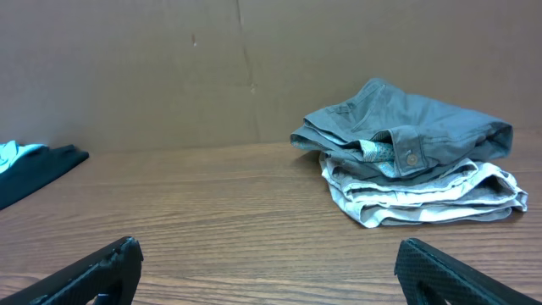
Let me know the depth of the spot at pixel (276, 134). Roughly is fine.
Roughly 25 inches.

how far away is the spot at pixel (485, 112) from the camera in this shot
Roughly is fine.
Roughly 22 inches.

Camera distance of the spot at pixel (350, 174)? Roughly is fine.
Roughly 16 inches.

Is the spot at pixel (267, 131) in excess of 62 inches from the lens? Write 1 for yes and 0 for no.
0

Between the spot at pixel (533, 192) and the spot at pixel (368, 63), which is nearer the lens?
The spot at pixel (533, 192).

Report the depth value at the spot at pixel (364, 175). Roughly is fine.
Roughly 15 inches.

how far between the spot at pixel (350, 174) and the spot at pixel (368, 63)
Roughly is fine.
Roughly 10 inches.

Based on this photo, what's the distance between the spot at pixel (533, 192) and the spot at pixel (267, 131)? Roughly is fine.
Roughly 18 inches.

